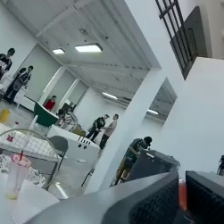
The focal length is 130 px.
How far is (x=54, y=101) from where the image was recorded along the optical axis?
6432mm

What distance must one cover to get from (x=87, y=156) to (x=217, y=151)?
3.60m

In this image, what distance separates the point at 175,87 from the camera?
2.55 meters

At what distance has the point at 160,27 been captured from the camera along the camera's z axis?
1.76 m

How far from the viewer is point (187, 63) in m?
2.90

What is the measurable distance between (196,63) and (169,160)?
2.46 m

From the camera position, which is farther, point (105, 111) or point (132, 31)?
point (105, 111)

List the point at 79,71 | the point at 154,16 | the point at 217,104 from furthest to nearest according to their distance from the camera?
the point at 79,71 → the point at 217,104 → the point at 154,16

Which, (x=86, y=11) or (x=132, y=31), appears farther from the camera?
(x=86, y=11)

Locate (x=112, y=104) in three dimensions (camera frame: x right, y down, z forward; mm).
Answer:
(-7, -338, 6755)

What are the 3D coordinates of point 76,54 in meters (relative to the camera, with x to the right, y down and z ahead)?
(-1.356, -1.951, 4.911)

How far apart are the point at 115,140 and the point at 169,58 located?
1684 millimetres

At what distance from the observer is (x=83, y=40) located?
139.50 inches

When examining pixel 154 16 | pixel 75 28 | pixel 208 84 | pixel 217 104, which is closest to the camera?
pixel 154 16

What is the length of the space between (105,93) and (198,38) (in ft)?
14.89

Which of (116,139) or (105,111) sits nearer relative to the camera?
(116,139)

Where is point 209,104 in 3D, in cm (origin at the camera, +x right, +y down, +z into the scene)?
(185.1, -12.4, 214.7)

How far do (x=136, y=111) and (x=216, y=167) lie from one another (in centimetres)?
167.0

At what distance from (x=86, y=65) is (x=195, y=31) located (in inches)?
161.29

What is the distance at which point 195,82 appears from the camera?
253.9cm

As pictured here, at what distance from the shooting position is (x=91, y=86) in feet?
20.79

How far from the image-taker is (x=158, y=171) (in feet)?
5.43

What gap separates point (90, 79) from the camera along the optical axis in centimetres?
624.1
